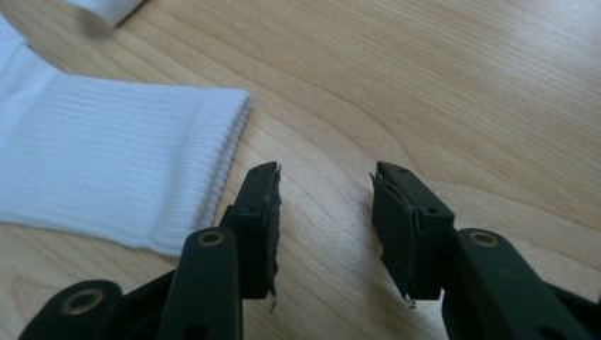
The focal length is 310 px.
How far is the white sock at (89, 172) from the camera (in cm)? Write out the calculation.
True size ≈ 6.9 cm
Endpoints: (72, 231), (118, 82)
Size in the image = √((118 − 72)² + (231 − 82)²) = 156 px
Distance = focal length × true size / size in the image = 310 × 6.9 / 156 = 13.7 cm
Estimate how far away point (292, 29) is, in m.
0.15
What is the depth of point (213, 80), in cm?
14.7
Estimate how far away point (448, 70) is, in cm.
13.8
